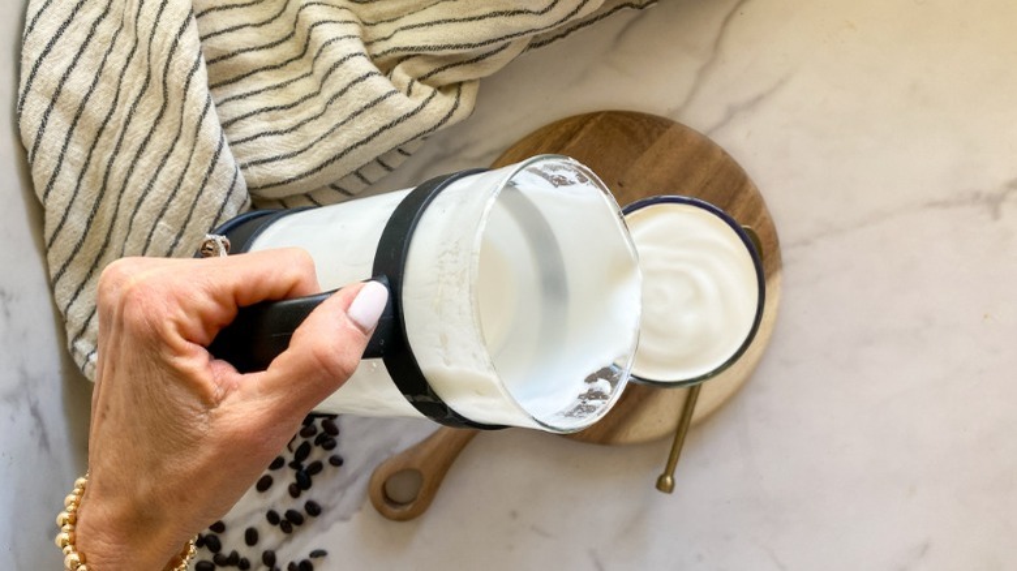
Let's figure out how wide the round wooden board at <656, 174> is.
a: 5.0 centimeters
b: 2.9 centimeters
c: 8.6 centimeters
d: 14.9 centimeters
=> d
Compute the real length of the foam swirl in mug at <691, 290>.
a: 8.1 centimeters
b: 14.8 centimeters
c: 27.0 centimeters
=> a
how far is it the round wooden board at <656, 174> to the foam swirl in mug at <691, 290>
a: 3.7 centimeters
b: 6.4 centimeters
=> b
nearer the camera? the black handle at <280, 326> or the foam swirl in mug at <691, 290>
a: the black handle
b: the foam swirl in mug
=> a
